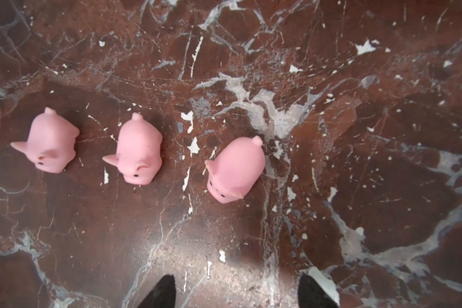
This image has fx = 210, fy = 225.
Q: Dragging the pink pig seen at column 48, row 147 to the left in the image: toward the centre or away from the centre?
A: Away from the centre.
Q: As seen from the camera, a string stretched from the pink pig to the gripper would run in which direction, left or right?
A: Right.
